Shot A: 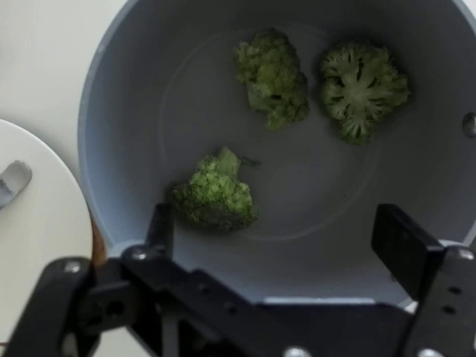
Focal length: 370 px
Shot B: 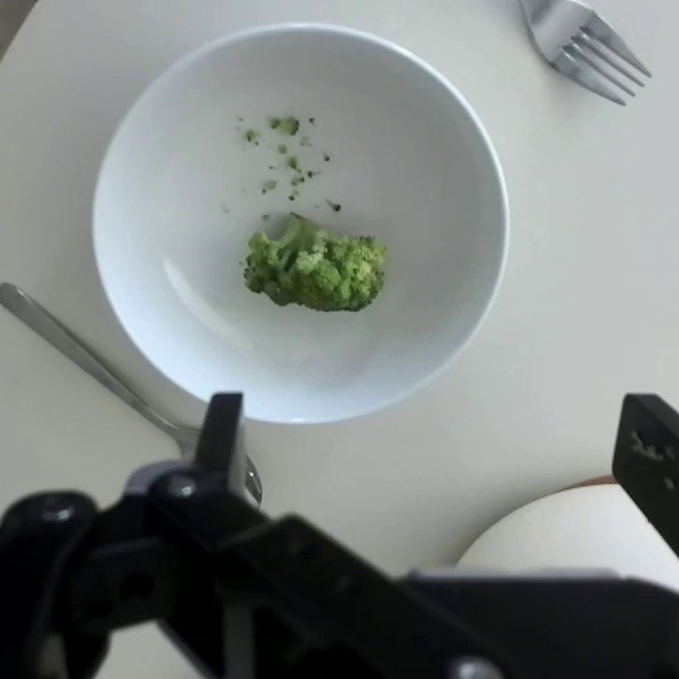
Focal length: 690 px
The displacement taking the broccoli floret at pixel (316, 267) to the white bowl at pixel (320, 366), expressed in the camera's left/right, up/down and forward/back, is 3 mm right, 48 mm down and 29 mm forward.
